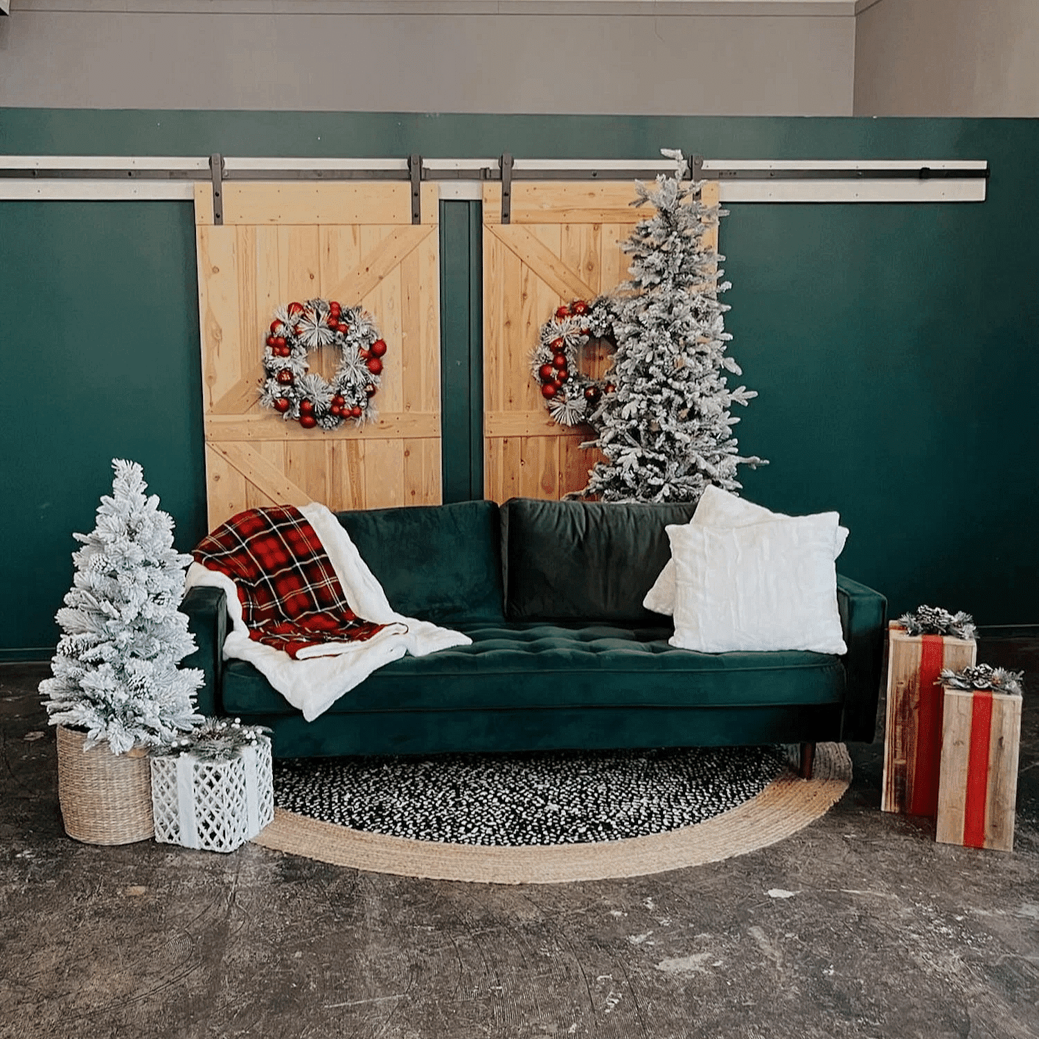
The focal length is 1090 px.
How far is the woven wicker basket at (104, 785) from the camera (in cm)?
313.9
